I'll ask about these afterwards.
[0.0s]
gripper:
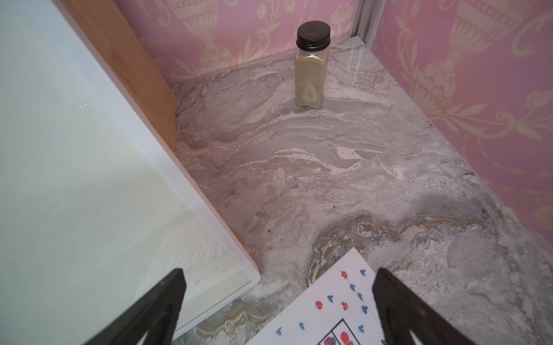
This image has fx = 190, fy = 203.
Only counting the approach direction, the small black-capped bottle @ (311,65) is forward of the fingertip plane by 23 cm.
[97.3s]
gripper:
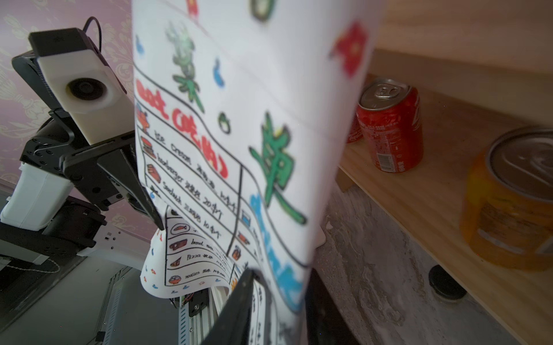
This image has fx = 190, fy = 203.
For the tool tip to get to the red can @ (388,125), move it 12 cm to the right, 3 cm up and 15 cm forward.
